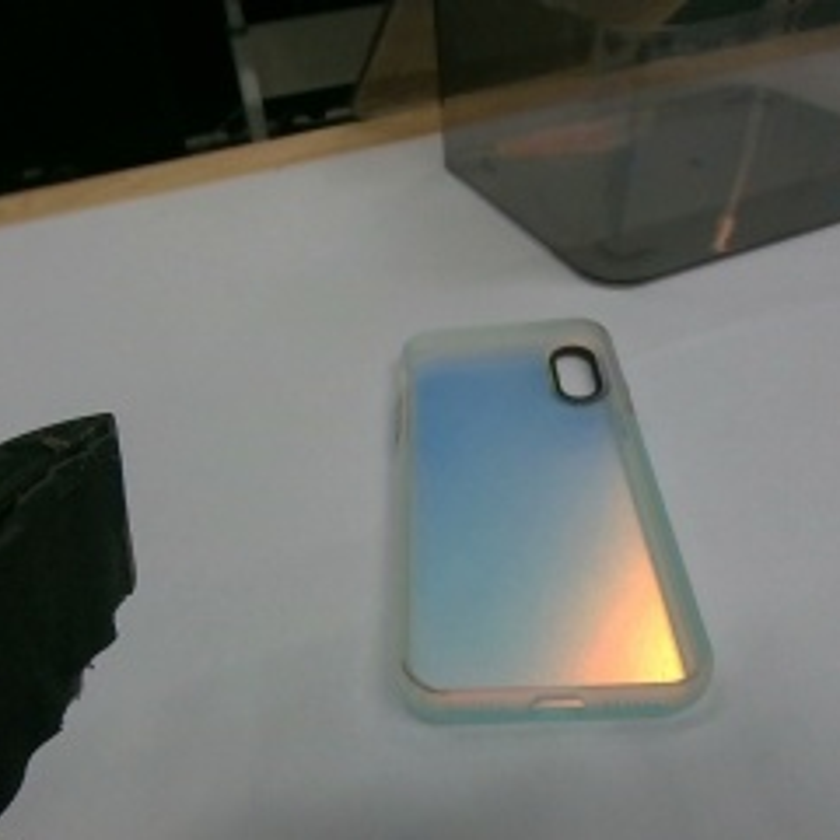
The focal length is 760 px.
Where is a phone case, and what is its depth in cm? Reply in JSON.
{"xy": [540, 519], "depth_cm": 22.1}
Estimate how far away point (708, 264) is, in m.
0.32
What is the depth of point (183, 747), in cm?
17.5
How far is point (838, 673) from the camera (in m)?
0.18
